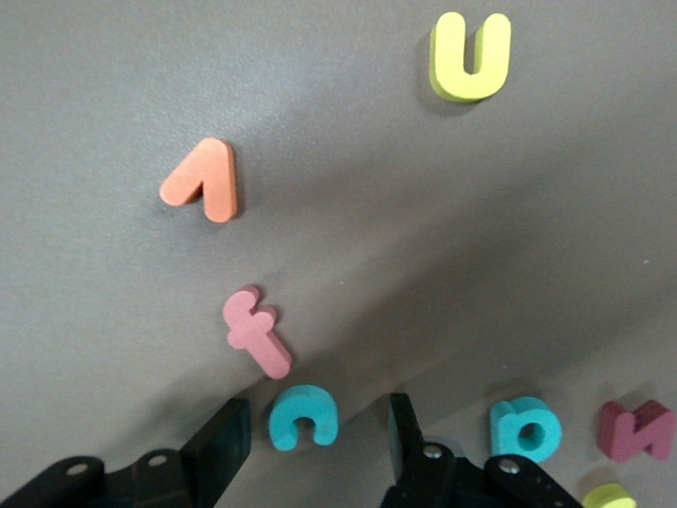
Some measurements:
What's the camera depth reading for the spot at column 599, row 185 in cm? 14.2
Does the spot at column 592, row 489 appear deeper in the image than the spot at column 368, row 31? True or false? True.
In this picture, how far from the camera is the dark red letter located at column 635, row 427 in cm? 15.7
